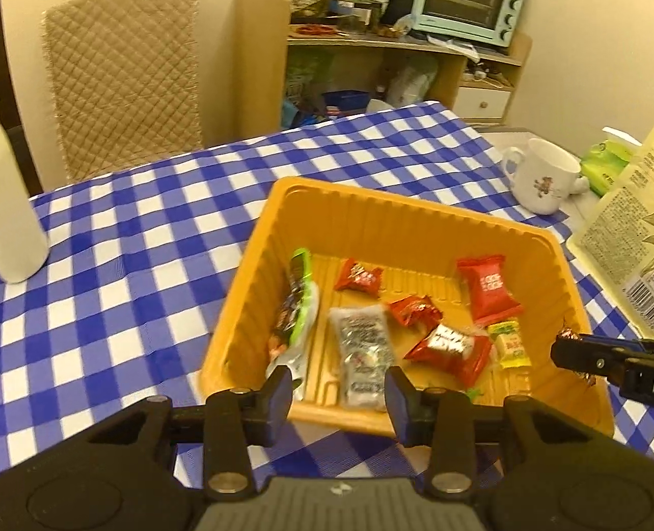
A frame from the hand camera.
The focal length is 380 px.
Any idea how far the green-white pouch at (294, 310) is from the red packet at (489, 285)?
17.7 cm
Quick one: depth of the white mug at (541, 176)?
42.8 cm
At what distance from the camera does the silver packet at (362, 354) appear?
26.6 cm
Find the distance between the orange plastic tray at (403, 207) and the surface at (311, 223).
8.4 cm
